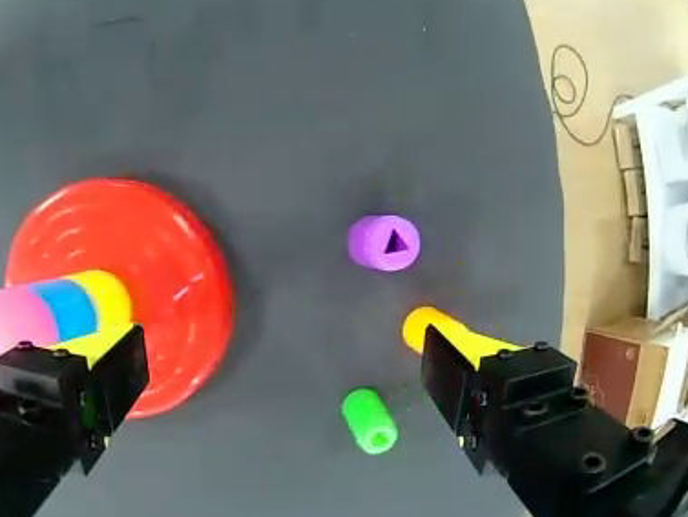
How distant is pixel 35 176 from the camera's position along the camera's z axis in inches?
8.69

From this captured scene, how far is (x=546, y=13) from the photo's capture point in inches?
41.37

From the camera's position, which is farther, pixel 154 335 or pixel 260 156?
pixel 260 156

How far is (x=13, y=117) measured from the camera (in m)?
0.211

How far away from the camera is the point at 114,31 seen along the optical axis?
0.726ft

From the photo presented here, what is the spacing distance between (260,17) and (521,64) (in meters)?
0.219

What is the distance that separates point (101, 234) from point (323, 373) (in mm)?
178

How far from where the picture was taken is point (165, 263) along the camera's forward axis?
0.725 ft

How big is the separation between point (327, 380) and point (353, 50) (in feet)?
0.788

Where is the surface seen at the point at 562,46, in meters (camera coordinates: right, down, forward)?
(0.818, -0.706, 1.069)

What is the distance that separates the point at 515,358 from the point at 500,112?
24.8cm

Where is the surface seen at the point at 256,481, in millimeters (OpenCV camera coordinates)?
(-63, 182, 267)

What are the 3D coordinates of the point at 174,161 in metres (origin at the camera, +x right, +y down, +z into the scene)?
(-0.116, -0.064, 0.240)

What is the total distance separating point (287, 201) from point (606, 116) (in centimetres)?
141.5

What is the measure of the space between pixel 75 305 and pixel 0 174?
0.183 m

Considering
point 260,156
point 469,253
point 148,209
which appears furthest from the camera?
point 469,253

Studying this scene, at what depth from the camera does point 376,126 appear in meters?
0.260

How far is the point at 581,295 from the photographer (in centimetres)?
114.9

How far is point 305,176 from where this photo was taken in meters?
0.255

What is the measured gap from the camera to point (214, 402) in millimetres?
257

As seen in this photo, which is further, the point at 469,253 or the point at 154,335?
the point at 469,253

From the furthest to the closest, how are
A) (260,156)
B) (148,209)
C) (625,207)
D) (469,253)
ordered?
(625,207), (469,253), (260,156), (148,209)
